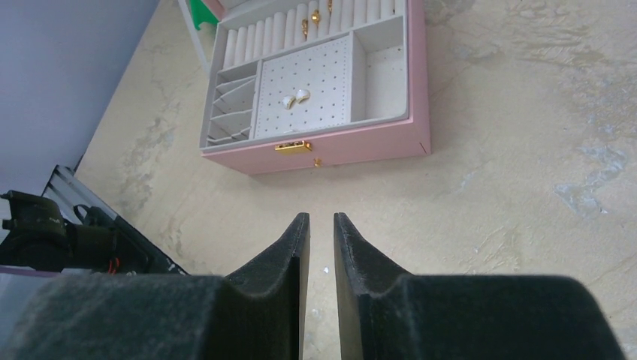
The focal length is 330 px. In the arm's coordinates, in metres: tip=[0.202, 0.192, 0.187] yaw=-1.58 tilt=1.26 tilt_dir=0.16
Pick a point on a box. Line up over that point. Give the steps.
Box: pixel (345, 52)
Spot straight below the gripper: (415, 256)
Offset right in the picture ≈ -0.027 m
Offset up in the picture ≈ 0.179 m
Picture right, in the arm's axes = (cos(yaw), sin(yaw)) = (cos(-1.58), sin(-1.58)) = (-0.009, -1.000)
Picture up, in the arm's axes = (-sin(yaw), cos(yaw)) = (1.000, -0.009)
Move = offset right × picture right + offset up × picture up = -0.027 × (-0.009, -1.000) + 0.179 × (1.000, -0.009) = (0.179, 0.025) m
Goal = tip + move = (0.202, 0.192) + (0.179, 0.025) = (0.381, 0.217) m
Length of the move = √(0.179² + 0.025²) = 0.181 m
Lined up before the move (within 0.02 m)? 0.181 ≥ 0.02, so no
